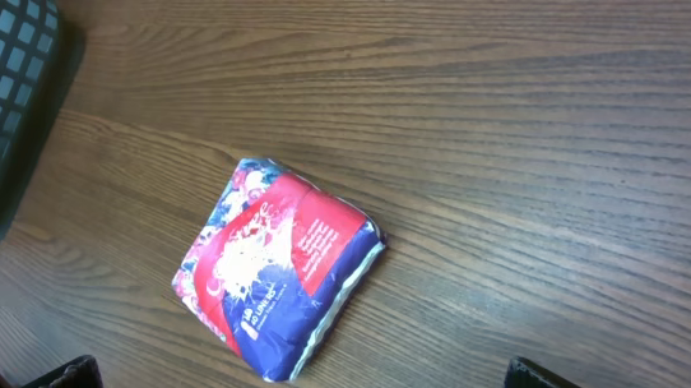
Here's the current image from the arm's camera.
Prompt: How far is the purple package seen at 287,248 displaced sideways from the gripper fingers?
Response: 1.0cm left.

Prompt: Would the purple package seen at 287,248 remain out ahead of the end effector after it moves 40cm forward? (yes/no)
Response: No.

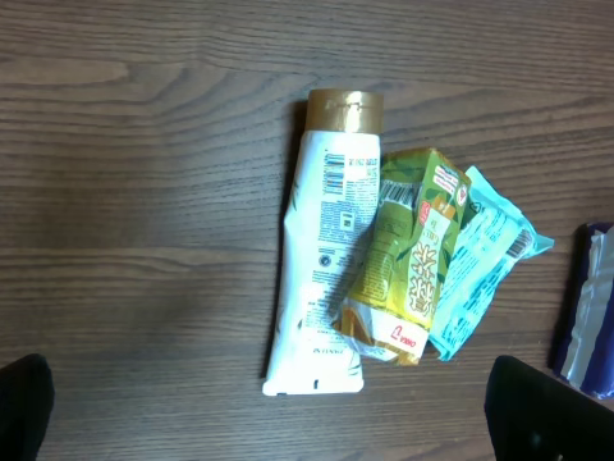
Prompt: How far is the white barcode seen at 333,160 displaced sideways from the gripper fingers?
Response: 4.4cm right.

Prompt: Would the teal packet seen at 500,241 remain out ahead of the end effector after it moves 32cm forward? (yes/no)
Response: No.

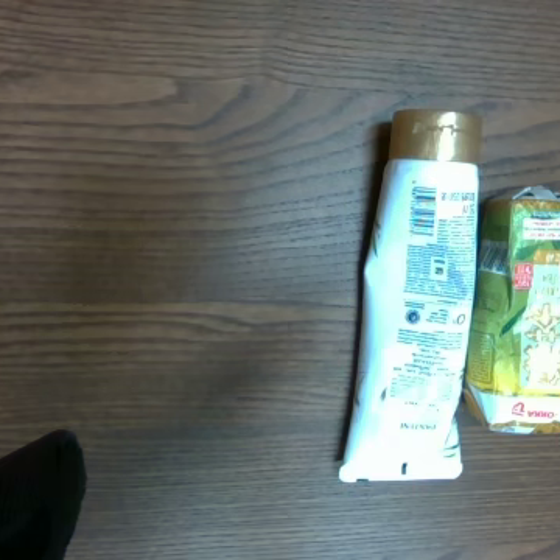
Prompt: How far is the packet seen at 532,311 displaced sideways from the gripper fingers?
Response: 10.0cm right.

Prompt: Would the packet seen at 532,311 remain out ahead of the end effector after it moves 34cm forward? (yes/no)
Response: No.

